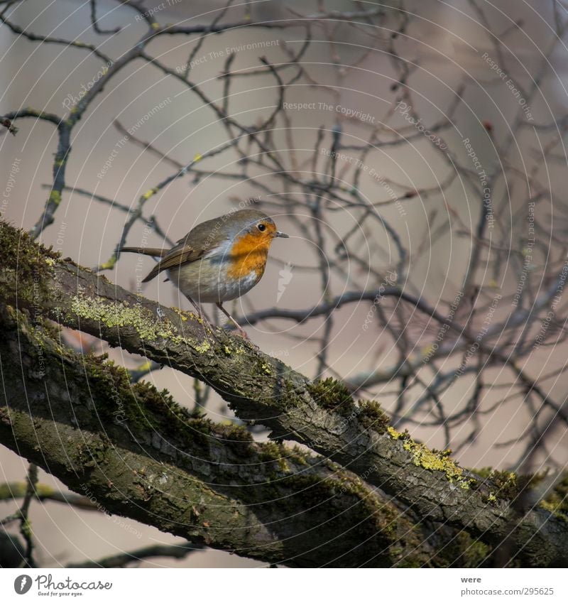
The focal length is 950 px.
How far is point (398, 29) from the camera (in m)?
0.776
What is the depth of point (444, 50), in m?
0.782
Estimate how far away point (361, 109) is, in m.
0.770
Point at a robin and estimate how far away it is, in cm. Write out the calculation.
Pixel: (218, 258)
Edge pixels: (143, 282), (282, 232)
Apparent size = √((282 − 143)² + (282 − 232)²) = 148 px
Physical size ≈ 11.8 cm
Depth = focal length × physical size ÷ apparent size = 950 × 11.8 ÷ 148 = 75.7 cm
